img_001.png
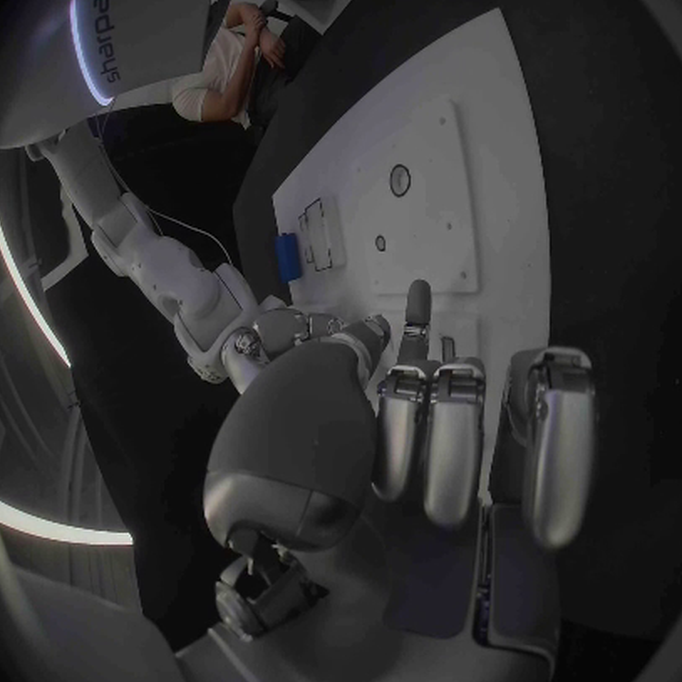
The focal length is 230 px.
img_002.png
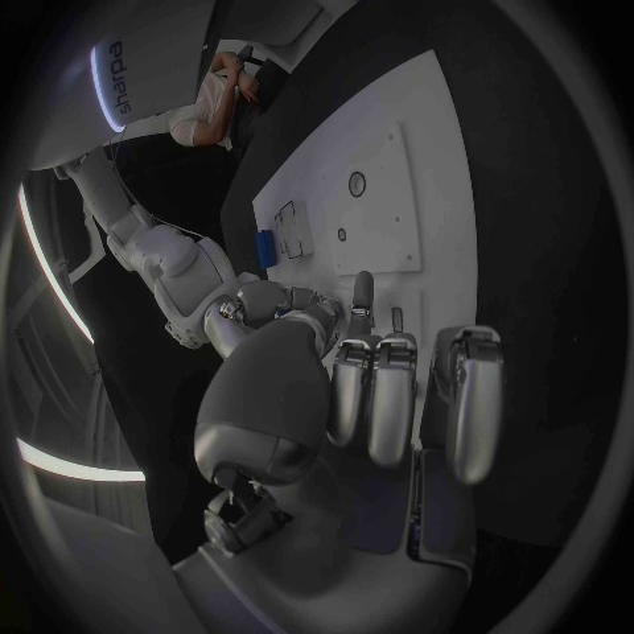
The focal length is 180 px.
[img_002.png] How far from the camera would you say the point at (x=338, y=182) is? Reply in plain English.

It's 179mm away.

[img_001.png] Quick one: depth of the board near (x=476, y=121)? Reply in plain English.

The board near (x=476, y=121) sits about 108mm away.

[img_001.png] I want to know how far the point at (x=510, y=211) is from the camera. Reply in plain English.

It's roughly 112mm from the lens.

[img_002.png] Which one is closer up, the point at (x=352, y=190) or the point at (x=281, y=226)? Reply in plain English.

The point at (x=352, y=190) is closer.

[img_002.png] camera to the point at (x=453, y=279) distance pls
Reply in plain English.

That's 131mm.

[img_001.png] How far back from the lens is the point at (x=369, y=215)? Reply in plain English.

It's roughly 200mm from the lens.

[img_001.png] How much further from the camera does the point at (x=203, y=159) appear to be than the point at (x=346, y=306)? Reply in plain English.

640mm behind.

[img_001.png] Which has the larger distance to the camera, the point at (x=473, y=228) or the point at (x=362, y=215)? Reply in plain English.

I'd go with the point at (x=362, y=215).

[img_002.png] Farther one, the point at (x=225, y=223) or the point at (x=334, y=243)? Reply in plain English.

The farther one is the point at (x=225, y=223).

